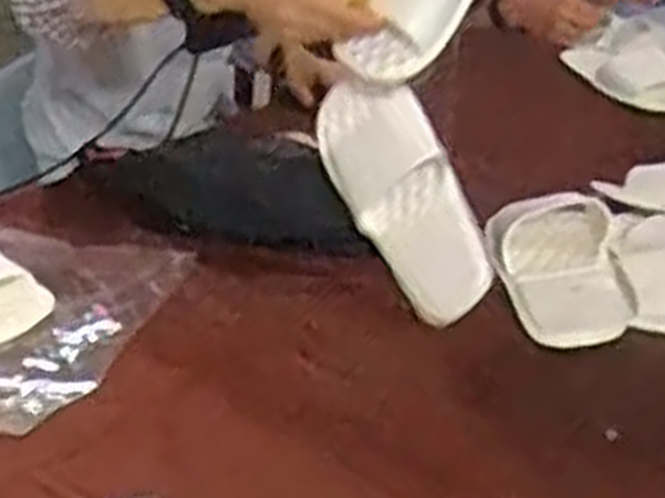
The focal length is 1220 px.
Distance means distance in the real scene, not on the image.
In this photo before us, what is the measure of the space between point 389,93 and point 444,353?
0.24m

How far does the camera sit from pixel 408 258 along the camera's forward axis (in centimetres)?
104.8

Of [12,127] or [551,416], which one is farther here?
[12,127]

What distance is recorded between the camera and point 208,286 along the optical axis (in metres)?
1.08

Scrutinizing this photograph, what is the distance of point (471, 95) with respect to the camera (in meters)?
1.74

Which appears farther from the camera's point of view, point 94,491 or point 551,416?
point 551,416

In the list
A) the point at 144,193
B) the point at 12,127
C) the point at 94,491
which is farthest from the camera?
the point at 12,127

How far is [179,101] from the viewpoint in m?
1.49

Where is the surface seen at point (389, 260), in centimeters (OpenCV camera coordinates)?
(5.0, 1.1, 106.4)

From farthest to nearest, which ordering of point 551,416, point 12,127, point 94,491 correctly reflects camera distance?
point 12,127, point 551,416, point 94,491

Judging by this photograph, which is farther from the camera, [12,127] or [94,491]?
[12,127]

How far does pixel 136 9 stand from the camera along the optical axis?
3.736 ft

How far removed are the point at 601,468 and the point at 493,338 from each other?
0.15m

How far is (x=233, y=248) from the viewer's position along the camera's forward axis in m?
1.14

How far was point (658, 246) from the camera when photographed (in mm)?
1155

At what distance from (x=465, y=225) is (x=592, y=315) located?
14.2 cm

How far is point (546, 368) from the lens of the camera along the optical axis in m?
1.00

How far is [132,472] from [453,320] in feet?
1.03

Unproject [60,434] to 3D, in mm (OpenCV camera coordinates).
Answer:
(-193, 132, 859)

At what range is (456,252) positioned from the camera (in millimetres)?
1025

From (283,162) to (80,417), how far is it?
395mm

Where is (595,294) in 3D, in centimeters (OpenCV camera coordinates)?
(23.3, 4.1, 107.6)

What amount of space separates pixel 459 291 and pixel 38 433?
0.36 metres
